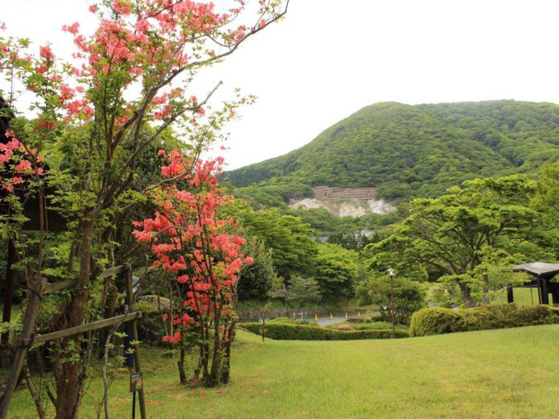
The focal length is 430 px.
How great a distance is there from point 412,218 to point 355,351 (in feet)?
38.5

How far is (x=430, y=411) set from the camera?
4.77m

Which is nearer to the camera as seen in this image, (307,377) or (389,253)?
(307,377)

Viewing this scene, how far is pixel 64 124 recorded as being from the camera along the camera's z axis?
346 cm

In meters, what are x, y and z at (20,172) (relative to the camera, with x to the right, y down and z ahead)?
(-2.19, -0.32, 3.60)

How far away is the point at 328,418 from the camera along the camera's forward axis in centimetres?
475

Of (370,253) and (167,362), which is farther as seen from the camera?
(370,253)

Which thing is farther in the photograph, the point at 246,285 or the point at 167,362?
the point at 246,285

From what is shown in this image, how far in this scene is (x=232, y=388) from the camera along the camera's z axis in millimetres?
6906

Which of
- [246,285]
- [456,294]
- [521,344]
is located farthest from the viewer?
[456,294]

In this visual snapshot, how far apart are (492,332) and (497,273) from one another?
3797 mm

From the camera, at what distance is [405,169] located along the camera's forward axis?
77.3 m

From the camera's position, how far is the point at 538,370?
6547 mm

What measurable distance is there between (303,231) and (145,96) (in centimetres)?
3488

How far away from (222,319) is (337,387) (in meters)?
2.97

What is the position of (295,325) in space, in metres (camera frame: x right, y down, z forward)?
(0.73, 5.25, 19.28)

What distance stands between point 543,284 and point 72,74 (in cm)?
1706

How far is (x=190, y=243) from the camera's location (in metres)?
7.43

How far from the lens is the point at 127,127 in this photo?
364 cm

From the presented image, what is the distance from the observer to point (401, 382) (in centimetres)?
641

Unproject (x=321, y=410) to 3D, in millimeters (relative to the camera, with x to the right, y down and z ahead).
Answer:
(506, 2412, 5102)

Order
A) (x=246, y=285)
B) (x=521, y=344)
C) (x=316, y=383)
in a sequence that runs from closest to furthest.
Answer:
(x=316, y=383)
(x=521, y=344)
(x=246, y=285)

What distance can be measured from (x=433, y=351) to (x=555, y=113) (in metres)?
87.0
